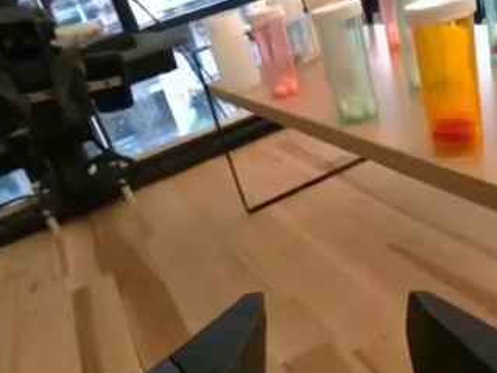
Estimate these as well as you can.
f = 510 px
which way would the white cap at x=440, y=8 have to go, left or right, to be in the middle of the frame horizontally?
Left
if the fingers only open to 1 cm, is the bottle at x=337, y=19 narrow enough for them? Yes or no?
No
So in this shot, is the white cap at x=440, y=8 right or left of the bottle?
Right
